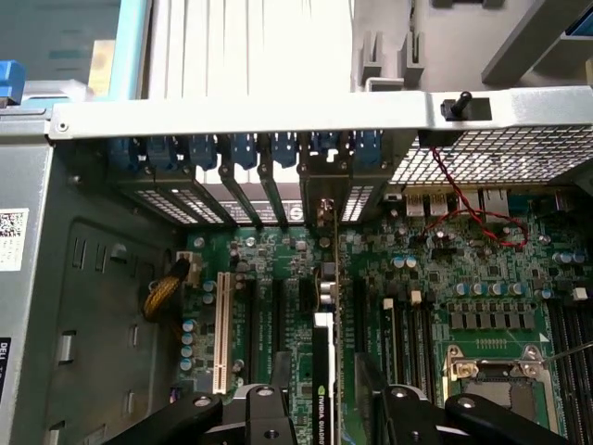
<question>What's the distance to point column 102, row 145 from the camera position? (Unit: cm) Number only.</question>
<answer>18.5</answer>
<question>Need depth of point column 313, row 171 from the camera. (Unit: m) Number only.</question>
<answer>0.185</answer>
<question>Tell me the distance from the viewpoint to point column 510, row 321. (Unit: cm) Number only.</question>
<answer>26.2</answer>
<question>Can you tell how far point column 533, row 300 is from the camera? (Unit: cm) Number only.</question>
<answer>27.1</answer>
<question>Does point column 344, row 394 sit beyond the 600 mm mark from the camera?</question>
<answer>no</answer>
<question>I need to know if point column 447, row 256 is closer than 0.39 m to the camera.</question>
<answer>yes</answer>
